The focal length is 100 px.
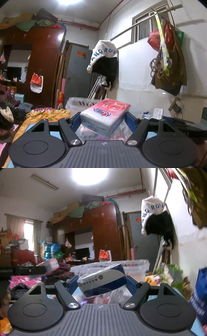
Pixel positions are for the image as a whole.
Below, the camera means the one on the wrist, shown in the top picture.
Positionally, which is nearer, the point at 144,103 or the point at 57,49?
the point at 144,103

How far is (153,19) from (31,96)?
293.5 centimetres

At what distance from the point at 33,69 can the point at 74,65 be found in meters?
1.189

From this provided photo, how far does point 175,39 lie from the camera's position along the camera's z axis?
531 millimetres

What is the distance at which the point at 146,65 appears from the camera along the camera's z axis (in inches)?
39.31

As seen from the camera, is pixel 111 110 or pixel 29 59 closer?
pixel 111 110

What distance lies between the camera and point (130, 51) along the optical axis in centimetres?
127.4

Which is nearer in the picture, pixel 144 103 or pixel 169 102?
pixel 169 102

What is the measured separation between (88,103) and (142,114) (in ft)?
2.425

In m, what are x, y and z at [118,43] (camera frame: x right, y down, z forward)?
(0.283, -0.892, 1.600)

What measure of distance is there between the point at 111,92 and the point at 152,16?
133.4 cm

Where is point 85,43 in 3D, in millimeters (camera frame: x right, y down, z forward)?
(-579, -1564, 2812)

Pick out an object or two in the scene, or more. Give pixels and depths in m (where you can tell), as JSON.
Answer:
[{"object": "pink tissue pack", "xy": [105, 115], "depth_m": 0.126}, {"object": "white basket", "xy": [77, 103]}]

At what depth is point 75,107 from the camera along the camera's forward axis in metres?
0.279

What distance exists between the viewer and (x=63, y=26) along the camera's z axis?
7.166 feet

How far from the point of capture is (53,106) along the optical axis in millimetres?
2307

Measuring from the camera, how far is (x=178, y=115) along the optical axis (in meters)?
0.579

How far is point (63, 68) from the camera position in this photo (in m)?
2.549
